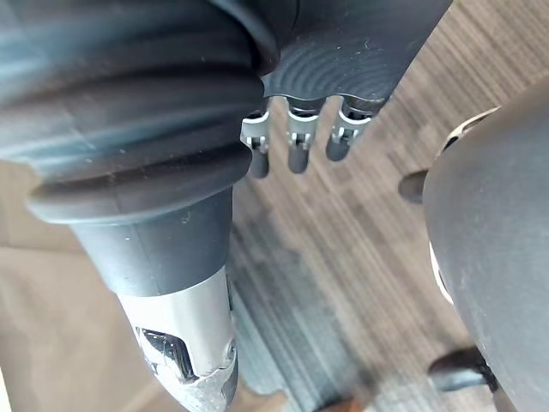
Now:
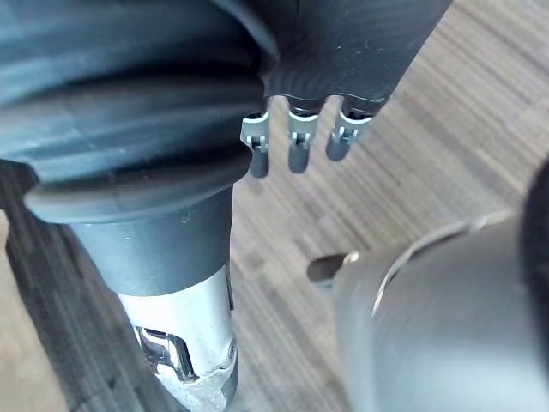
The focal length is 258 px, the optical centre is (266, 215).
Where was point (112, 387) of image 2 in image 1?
hidden
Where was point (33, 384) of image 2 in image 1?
hidden
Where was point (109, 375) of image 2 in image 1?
hidden
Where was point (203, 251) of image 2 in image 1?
on the gripper
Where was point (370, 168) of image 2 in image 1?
[495, 66]
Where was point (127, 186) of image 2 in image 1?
on the gripper
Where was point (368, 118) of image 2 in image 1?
on the gripper
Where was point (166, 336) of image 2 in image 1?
on the gripper
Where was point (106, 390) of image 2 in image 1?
hidden
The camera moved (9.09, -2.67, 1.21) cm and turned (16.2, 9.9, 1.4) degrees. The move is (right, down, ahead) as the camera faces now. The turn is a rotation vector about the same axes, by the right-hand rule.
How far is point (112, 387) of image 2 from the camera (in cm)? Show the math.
In image 1: hidden, so can't triangulate
Estimated depth ≈ 59.9 cm
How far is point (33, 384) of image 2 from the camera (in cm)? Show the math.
In image 1: hidden, so can't triangulate
Estimated depth ≈ 32.8 cm
